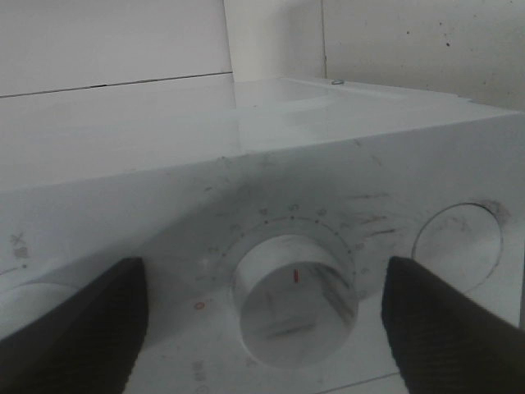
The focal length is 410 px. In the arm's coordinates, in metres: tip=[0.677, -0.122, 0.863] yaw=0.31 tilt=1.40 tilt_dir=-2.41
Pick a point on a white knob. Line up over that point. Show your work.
White knob: pixel (295, 299)
Where the gripper would land: (262, 288)
Error right in the image: about 0.005 m
Error up in the image: about -0.001 m
Image right, in the arm's axes = (cos(yaw), sin(yaw)) = (cos(0.31), sin(0.31)) = (0.952, 0.305)
Image up, in the arm's axes = (-sin(yaw), cos(yaw)) = (-0.305, 0.952)
Move = error right * image right + error up * image up = 0.005 * (0.952, 0.305) + (-0.001) * (-0.305, 0.952) = (0.005, 0.001) m
Goal = tip + move = (0.677, -0.122) + (0.005, 0.001) = (0.682, -0.121) m
Distance to move = sqrt(0.005^2 + 0.001^2) = 0.005 m
Lined up before moving (within 0.02 m)? 0.005 < 0.02, so yes
